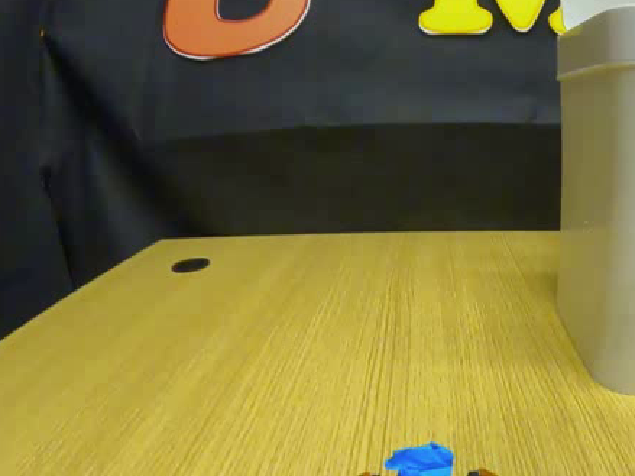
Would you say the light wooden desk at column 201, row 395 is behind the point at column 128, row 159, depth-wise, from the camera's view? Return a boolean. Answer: false
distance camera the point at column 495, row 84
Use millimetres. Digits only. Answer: 608
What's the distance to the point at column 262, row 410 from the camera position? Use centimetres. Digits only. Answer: 28.0
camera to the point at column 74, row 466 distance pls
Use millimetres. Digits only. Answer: 229
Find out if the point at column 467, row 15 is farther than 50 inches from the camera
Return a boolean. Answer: false
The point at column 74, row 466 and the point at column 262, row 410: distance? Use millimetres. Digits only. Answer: 137
